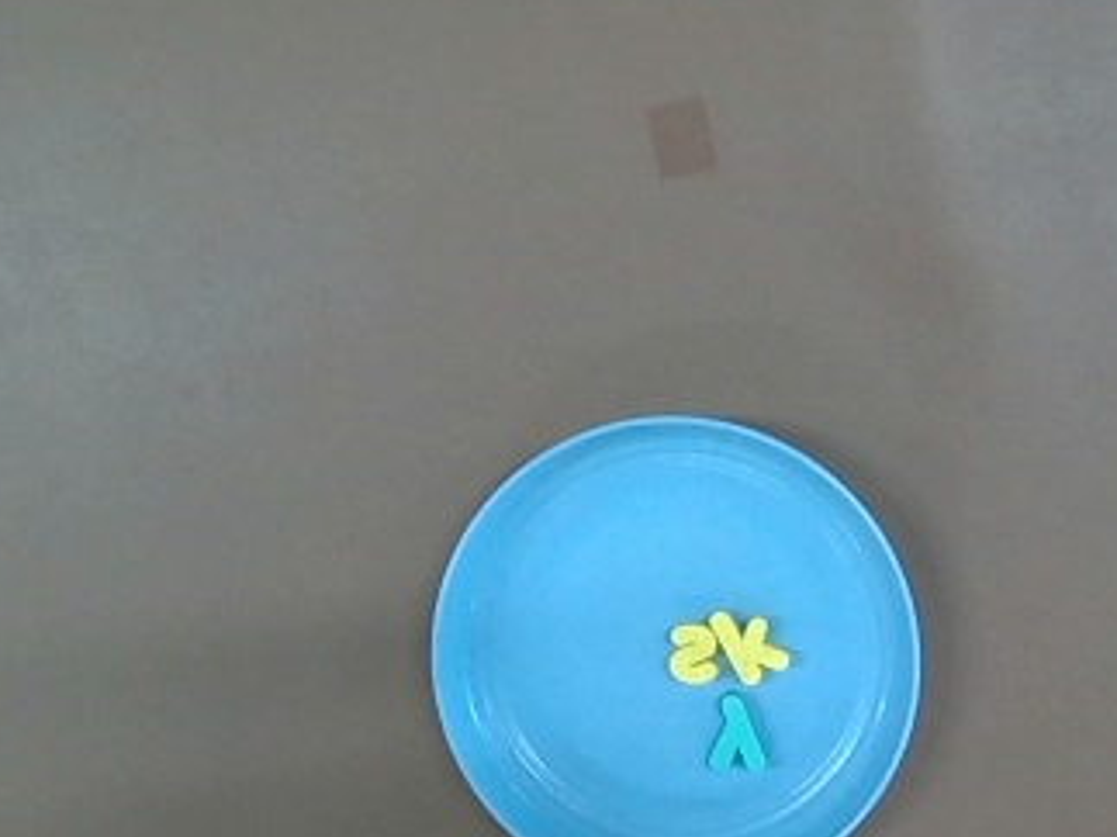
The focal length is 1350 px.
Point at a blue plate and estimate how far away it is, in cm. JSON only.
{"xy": [676, 745], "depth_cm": 56.0}
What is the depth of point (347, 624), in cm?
57.3
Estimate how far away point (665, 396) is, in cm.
55.4
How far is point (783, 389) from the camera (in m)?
0.550
